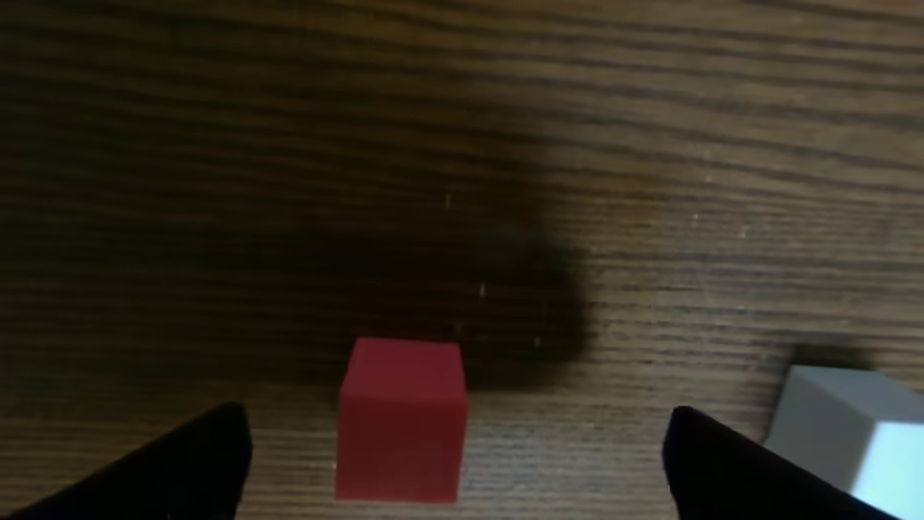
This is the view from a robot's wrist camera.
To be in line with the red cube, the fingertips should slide 1 cm left.
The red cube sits 10 cm from the camera.
